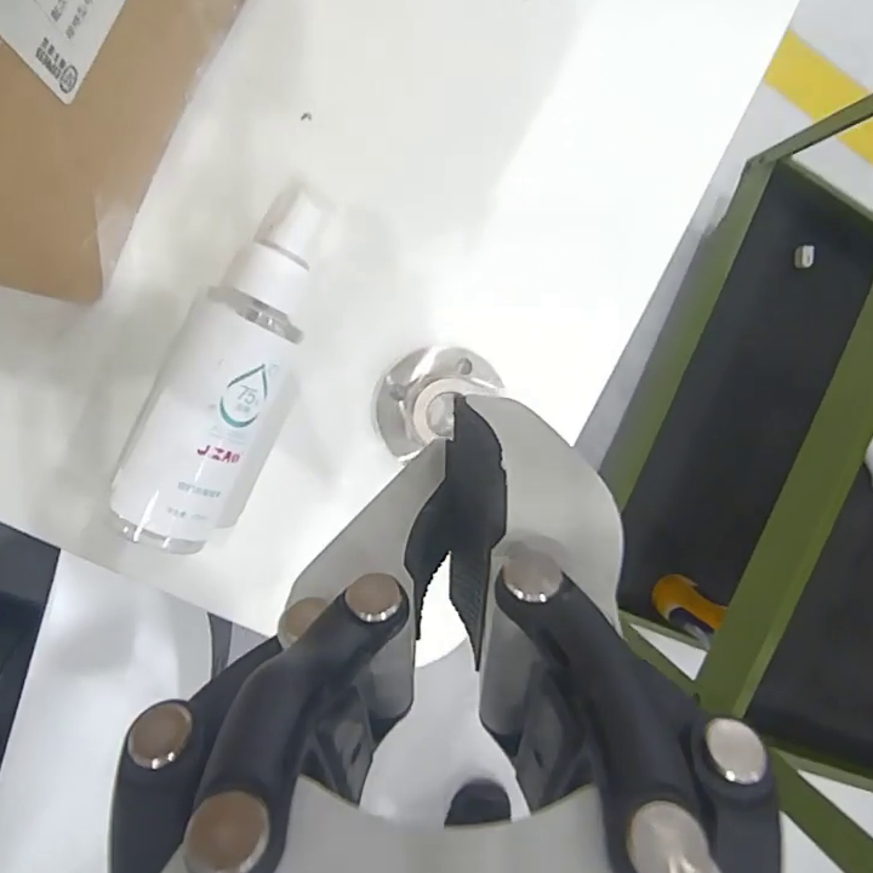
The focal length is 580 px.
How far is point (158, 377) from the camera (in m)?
0.222
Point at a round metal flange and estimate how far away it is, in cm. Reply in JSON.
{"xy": [415, 397], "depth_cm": 23.7}
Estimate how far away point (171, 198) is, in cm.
22.8
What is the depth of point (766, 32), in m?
0.254
